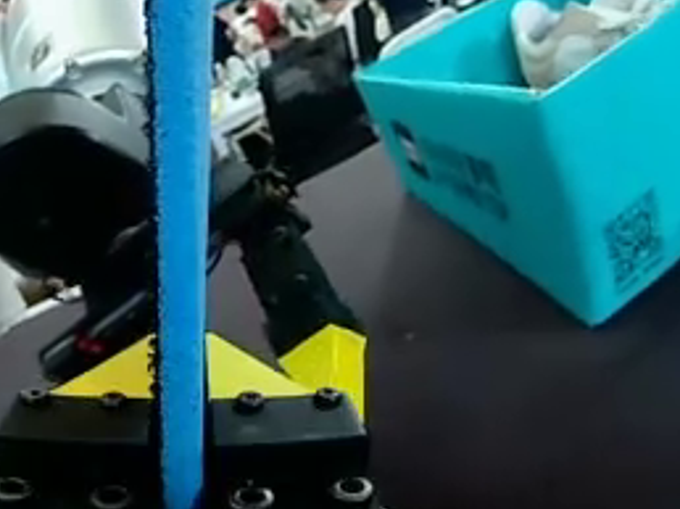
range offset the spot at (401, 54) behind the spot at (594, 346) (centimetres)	29
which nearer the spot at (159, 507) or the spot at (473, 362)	spot at (159, 507)
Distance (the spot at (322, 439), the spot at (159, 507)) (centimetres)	3
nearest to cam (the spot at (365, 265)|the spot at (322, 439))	spot at (322, 439)
